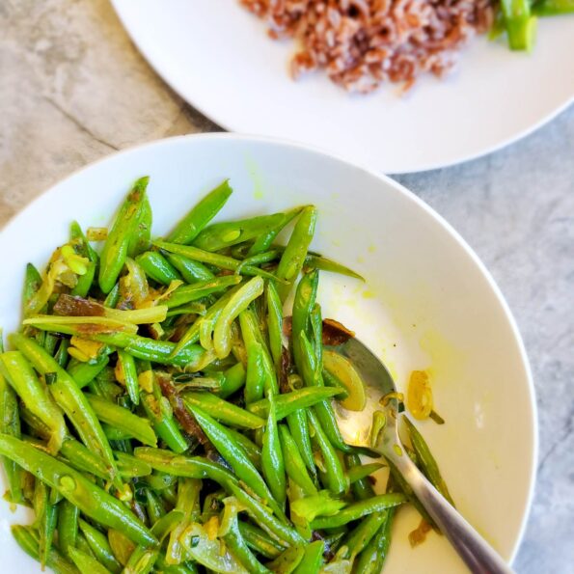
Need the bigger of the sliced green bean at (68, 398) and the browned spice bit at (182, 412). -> the sliced green bean
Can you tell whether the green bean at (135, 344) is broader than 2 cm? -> no
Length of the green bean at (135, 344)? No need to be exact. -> about 7 cm
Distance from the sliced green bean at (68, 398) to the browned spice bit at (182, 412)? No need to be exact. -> about 4 cm
